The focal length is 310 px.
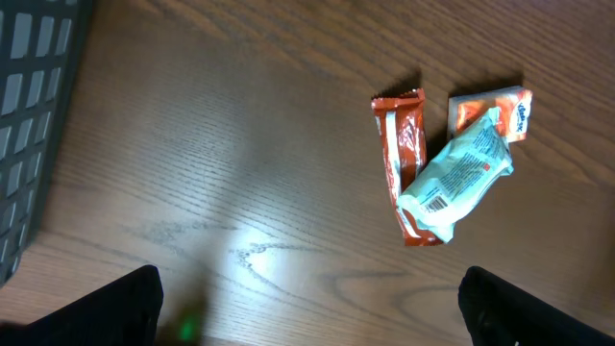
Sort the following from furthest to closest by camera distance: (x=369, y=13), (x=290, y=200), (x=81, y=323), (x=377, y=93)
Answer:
(x=290, y=200), (x=377, y=93), (x=369, y=13), (x=81, y=323)

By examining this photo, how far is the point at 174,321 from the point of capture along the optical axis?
388 mm

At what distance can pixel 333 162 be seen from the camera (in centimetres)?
33.2

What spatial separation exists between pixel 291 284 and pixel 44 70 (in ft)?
1.04

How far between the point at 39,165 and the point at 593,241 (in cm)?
63.6

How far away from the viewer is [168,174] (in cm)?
32.1

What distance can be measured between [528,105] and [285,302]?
34.4 cm

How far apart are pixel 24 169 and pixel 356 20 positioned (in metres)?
0.32

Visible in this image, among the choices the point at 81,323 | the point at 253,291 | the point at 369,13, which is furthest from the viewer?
the point at 253,291

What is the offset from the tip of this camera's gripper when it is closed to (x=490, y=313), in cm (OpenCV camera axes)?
(4.7, 0.2, -1.7)

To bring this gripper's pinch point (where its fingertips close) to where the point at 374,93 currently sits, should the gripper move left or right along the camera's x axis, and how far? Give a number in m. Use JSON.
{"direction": "right", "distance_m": 0.065}

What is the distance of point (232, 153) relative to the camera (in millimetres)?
319

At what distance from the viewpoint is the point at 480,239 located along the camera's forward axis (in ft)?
1.26

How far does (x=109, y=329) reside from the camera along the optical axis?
0.244 ft

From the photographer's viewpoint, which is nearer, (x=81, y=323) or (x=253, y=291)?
(x=81, y=323)

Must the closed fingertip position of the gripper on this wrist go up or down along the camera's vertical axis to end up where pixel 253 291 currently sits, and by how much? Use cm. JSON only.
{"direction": "down", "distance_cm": 11.1}

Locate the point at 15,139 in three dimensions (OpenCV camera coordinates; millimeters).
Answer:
(-220, -25, 231)

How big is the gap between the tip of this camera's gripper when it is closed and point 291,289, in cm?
31.2

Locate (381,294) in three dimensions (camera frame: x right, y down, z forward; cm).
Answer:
(9.2, 15.6, 40.1)

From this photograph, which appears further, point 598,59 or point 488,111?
point 598,59

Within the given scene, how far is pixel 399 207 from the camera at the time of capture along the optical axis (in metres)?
0.33

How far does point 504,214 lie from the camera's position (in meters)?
0.38

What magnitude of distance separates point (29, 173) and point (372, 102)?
0.32 metres

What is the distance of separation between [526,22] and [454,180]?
0.17m

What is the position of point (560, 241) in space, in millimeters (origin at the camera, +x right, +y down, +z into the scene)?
(322, 87, 396)

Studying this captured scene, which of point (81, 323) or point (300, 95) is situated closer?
point (81, 323)

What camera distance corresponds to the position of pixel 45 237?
0.33 meters
